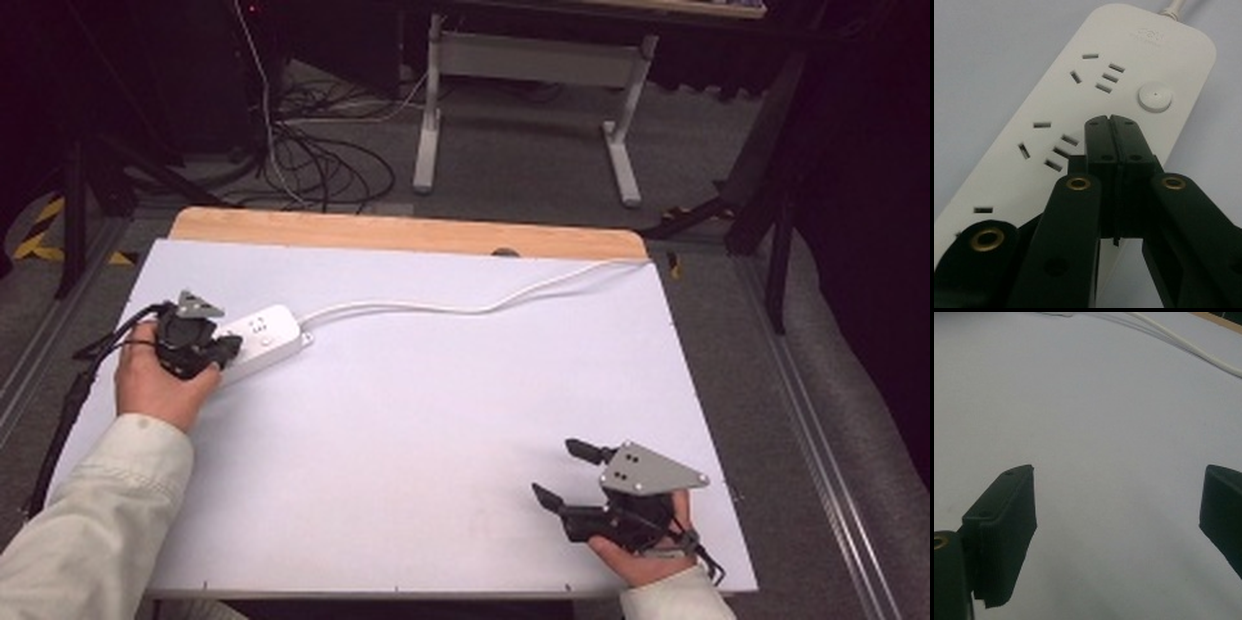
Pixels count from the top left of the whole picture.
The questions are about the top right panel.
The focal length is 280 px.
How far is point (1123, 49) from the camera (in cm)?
13.3
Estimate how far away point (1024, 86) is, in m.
0.167
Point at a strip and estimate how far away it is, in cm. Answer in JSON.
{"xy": [1029, 135], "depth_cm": 11.8}
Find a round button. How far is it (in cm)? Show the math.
Pixel: (1154, 98)
Edge pixels: (1138, 97), (1172, 97)
Size in the image = 1172 - 1138 = 34 px
Physical size: about 1.4 cm
Depth = focal length * physical size / size in the image = 280 * 1.4 / 34 = 11.5 cm
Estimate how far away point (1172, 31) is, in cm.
13.5
